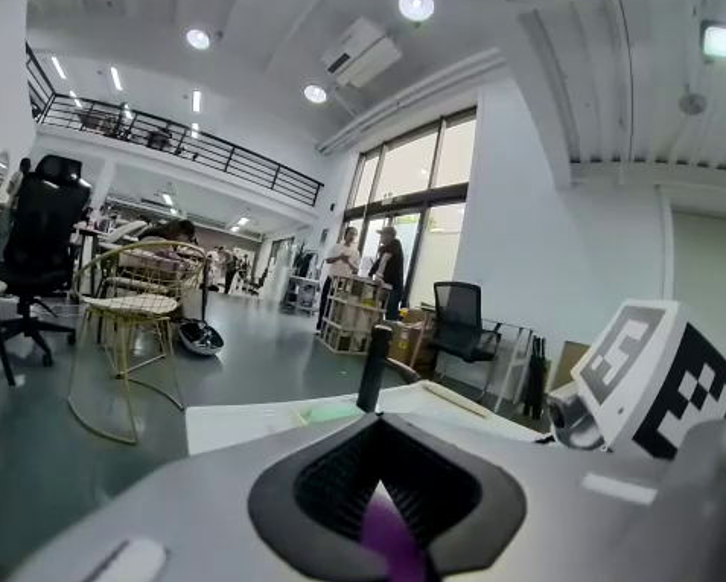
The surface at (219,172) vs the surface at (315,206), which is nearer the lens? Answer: the surface at (219,172)
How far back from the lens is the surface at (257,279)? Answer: ~6.58 m
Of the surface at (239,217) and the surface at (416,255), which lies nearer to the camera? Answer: the surface at (416,255)
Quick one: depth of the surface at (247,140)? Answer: ~4.71 m
